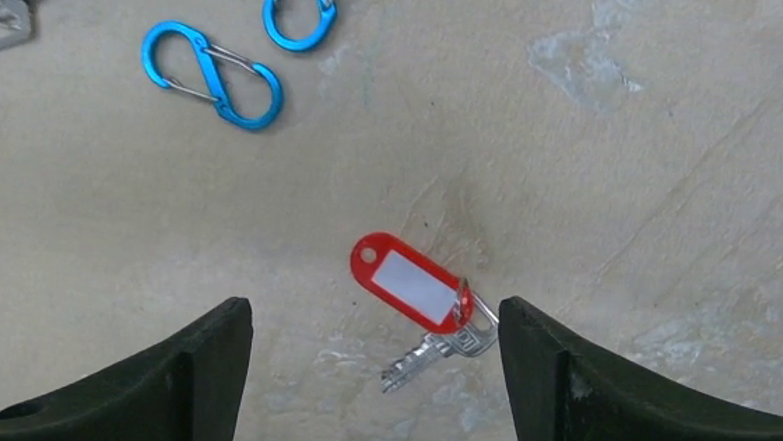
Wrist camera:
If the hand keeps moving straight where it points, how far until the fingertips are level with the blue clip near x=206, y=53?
8.5 cm
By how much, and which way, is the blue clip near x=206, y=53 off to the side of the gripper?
5.7 cm left
